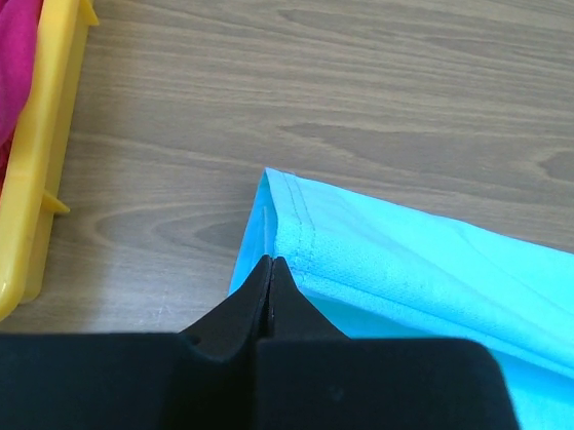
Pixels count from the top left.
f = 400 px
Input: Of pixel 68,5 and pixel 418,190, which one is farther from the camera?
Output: pixel 418,190
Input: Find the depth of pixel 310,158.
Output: 0.262 metres
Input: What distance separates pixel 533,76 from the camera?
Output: 0.312 metres
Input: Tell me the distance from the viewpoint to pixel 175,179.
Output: 0.244 metres
